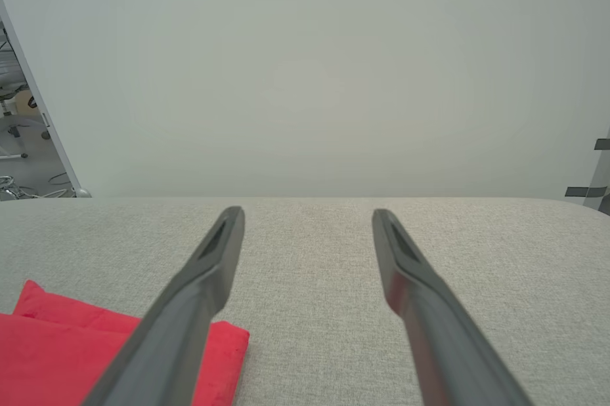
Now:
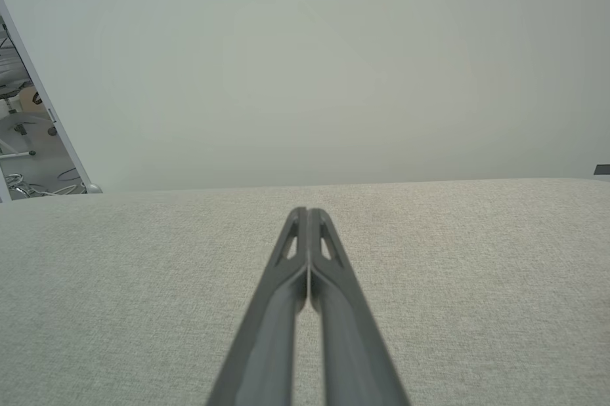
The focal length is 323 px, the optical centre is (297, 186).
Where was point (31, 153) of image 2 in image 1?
[23, 155]
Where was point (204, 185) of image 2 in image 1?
[192, 193]
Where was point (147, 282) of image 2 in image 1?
[126, 283]
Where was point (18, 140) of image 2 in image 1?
[10, 142]
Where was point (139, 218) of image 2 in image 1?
[123, 222]
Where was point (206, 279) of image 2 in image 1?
hidden
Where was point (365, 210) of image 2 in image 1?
[339, 222]
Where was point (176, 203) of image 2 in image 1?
[161, 210]
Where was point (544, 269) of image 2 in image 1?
[499, 282]
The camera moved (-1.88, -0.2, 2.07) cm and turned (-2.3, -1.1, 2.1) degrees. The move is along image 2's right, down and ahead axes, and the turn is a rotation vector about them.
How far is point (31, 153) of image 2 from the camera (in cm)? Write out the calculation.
Match in image 1: (23, 155)
Lens distortion: too large to triangulate
Depth ≈ 208.0 cm
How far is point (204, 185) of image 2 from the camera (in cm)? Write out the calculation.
Match in image 1: (192, 193)
Lens distortion: small
Corrected for the turn = (192, 193) rotated by (2.3, 1.1, -2.1) degrees = (199, 184)
Disparity in x = 199 − 204 = -5 px, too small to triangulate
Depth ≈ 78.8 cm
